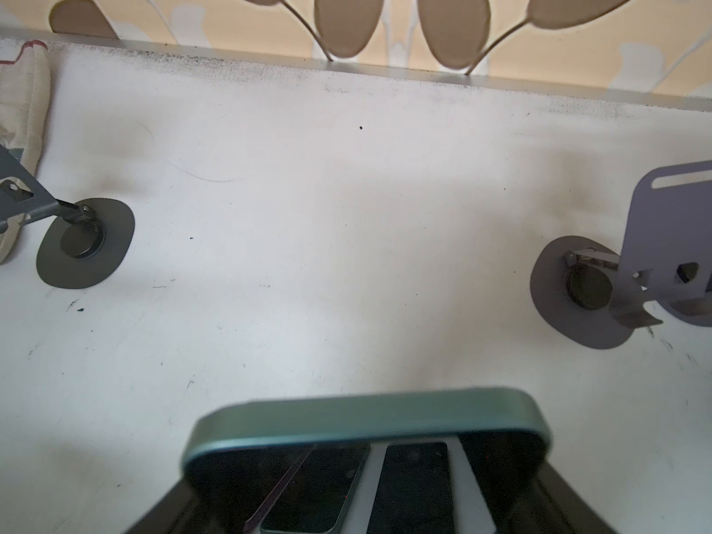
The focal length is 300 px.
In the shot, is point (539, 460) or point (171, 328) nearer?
point (539, 460)

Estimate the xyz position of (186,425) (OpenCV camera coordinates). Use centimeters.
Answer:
(-12.4, 10.8, 22.6)

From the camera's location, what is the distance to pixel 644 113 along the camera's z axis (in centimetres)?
28.4

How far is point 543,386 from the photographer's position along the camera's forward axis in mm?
216

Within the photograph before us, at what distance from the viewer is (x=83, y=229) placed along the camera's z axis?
279 millimetres

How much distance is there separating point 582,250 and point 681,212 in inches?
3.17

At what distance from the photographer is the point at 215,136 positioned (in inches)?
12.27

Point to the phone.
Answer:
(365,419)

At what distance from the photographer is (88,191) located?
0.982 ft

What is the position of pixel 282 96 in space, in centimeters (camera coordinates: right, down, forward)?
(-7.9, -17.2, 32.4)

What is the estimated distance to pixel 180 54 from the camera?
0.35 meters

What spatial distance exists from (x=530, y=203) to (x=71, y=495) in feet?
1.34

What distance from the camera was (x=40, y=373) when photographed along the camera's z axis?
247mm

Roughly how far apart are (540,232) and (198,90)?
14.79 inches

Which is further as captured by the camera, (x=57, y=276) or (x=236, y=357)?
(x=57, y=276)

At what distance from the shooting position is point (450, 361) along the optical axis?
22.6cm

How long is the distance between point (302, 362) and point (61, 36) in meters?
0.48

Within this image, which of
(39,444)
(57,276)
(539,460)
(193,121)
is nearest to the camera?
(539,460)
